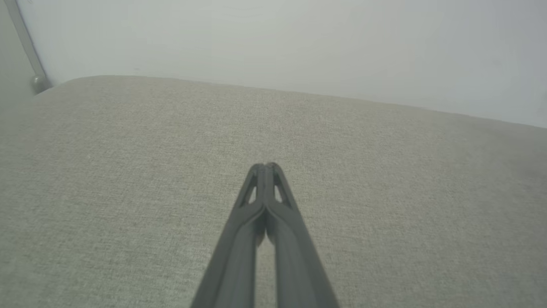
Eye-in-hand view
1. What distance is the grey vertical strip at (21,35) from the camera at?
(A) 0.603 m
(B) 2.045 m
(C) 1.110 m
A
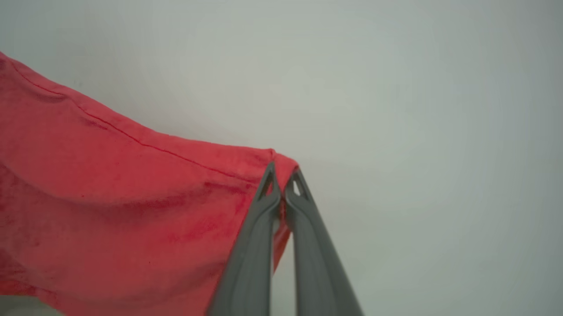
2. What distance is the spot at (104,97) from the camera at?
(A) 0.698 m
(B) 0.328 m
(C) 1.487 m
B
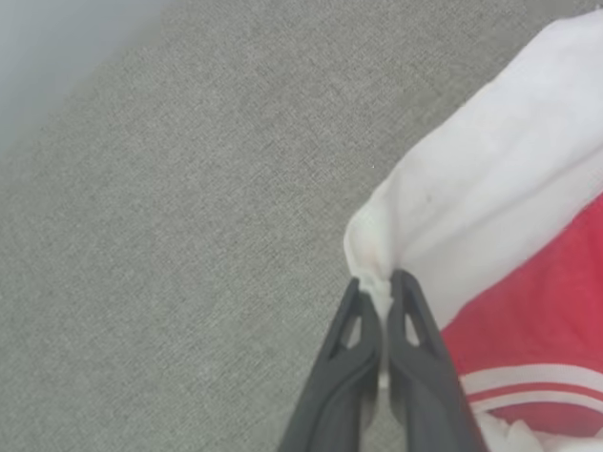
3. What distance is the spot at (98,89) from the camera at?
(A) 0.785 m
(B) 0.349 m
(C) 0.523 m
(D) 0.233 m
B
